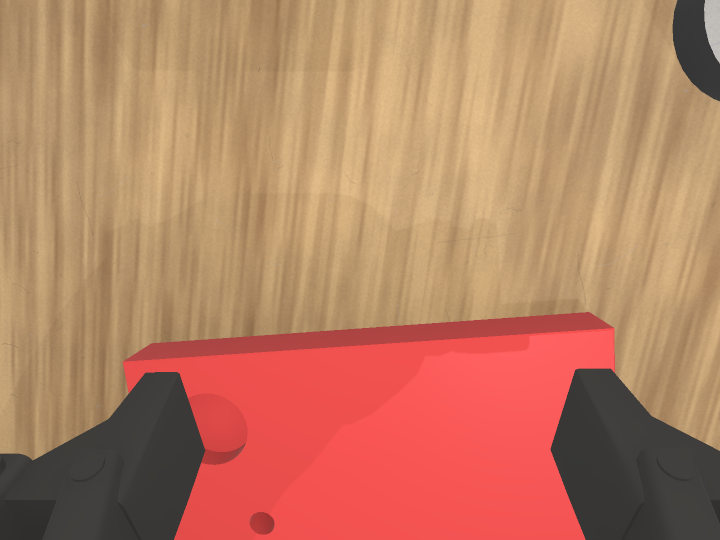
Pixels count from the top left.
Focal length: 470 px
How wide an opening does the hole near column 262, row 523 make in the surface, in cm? 0.9 cm
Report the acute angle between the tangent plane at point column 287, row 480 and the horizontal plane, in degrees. 0 deg
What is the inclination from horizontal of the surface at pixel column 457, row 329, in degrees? 90 deg
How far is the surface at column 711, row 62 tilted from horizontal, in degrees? 89 deg
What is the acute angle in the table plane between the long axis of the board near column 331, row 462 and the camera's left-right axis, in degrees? 6 deg
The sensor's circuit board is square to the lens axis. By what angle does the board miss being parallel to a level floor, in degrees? 11 deg
